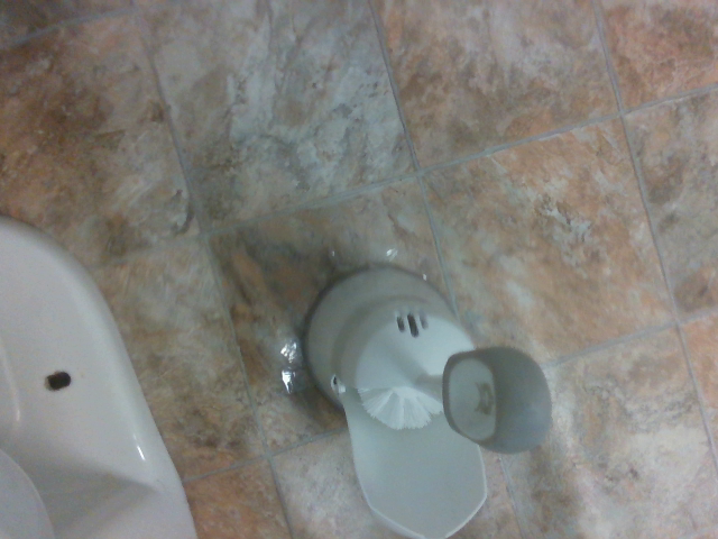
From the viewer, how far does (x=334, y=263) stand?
1.920 feet

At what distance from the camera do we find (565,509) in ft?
2.012

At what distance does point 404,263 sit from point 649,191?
230 millimetres

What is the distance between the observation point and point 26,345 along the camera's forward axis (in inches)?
21.55

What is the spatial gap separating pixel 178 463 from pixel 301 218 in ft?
0.755

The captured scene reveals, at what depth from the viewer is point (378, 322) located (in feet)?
1.473

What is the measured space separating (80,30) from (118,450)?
1.118 ft

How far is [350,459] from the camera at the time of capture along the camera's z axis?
59.4cm

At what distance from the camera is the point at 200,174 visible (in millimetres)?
571

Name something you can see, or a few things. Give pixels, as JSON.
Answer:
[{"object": "grey-tipped handle", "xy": [495, 399]}]

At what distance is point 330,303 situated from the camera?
1.850 feet

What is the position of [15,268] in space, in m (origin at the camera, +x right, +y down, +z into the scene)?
(-0.275, 0.006, 0.546)

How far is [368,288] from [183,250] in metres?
0.160

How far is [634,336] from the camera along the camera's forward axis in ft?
2.016

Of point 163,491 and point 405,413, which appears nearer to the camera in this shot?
point 405,413

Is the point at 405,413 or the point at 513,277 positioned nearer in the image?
the point at 405,413

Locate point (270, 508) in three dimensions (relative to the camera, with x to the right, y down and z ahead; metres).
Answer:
(-0.078, 0.211, 0.587)
